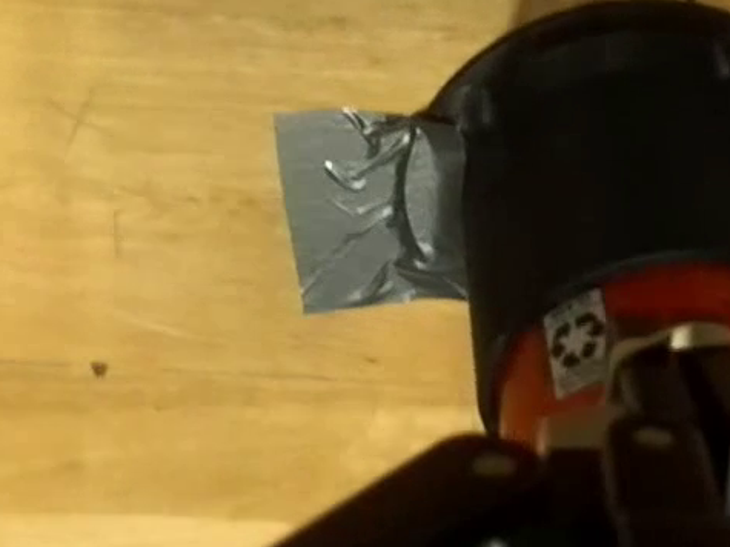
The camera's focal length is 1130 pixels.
The point at (497, 189) or the point at (249, 381), which one's closer? Tell me briefly. -> That would be the point at (497, 189).
At what distance from the camera does the point at (640, 386) appear? Round it. Tell me briefly. -> 14 cm.
does the point at (172, 529) exceed 25 cm in distance from the camera
Return a boolean. -> true
I'm wondering how far the point at (282, 364) is from the point at (640, 386). Round it. Tell me briefly. -> 20 cm or so.
